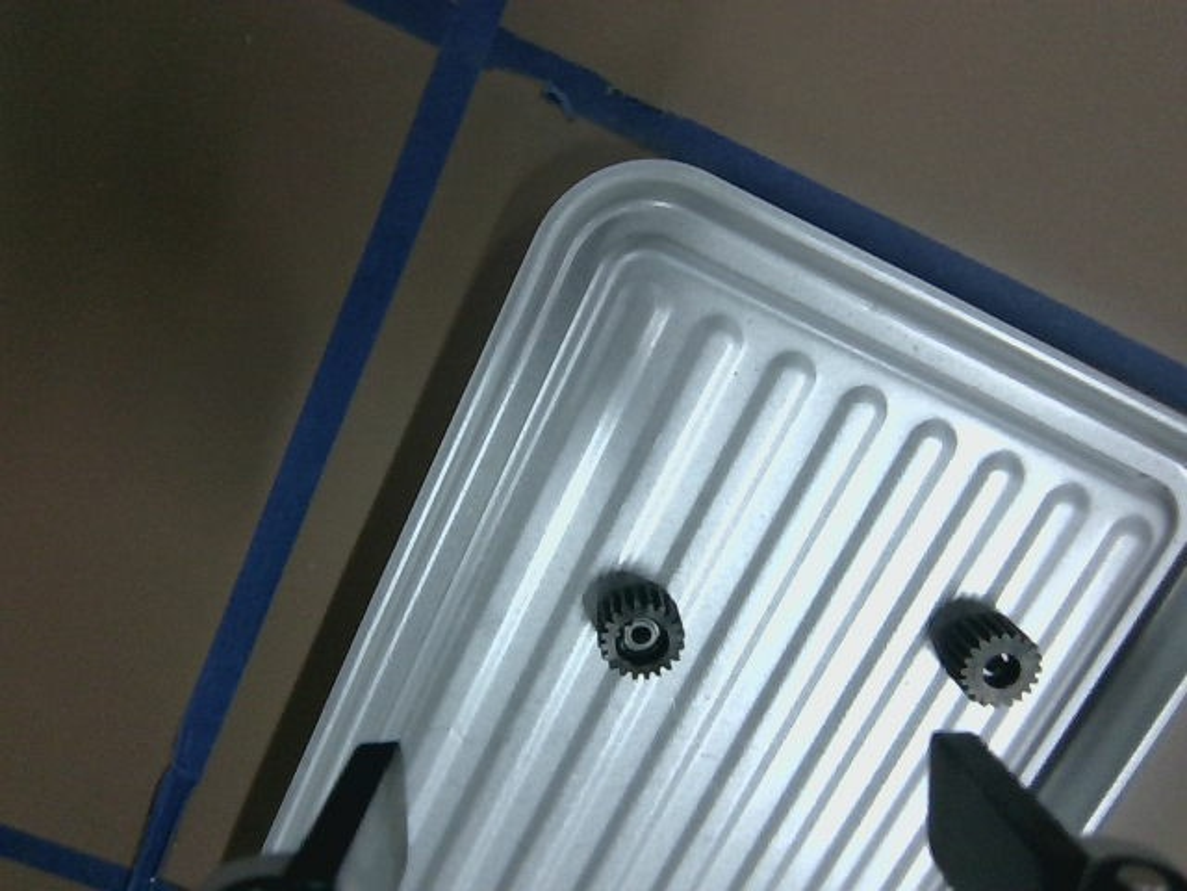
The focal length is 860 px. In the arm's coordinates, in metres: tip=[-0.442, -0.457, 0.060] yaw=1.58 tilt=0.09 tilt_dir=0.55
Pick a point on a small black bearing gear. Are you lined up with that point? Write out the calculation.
Small black bearing gear: pixel (640, 632)
Going straight down, the gripper lands at: (634, 634)
Error right in the picture: about 0.002 m
Error up in the picture: about -0.001 m
Picture right, in the arm's axes = (cos(yaw), sin(yaw)) = (cos(1.58), sin(1.58)) = (-0.009, 1.000)
Picture up, in the arm's axes = (-sin(yaw), cos(yaw)) = (-1.000, -0.009)
Move = error right * picture right + error up * picture up = 0.002 * (-0.009, 1.000) + (-0.001) * (-1.000, -0.009) = (0.001, 0.002) m
Target = tip + move = (-0.442, -0.457) + (0.001, 0.002) = (-0.441, -0.455) m
Distance to move = sqrt(0.001^2 + 0.002^2) = 0.002 m
Lined up (within 0.02 m)? 0.002 < 0.02, so yes
